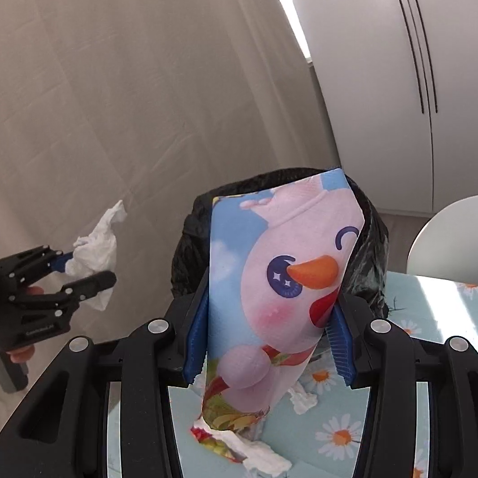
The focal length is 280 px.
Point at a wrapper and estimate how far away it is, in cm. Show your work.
Location: (284, 266)
Endpoints: (208, 296), (335, 301)
Size in pixels = √((335 - 208)² + (301 - 296)²) = 127 px
Real size ≈ 4.5 cm
Depth = focal length × real size / size in pixels = 280 × 4.5 / 127 = 9.9 cm
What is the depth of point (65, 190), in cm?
46.1
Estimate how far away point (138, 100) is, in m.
0.571
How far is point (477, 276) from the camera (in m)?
0.356
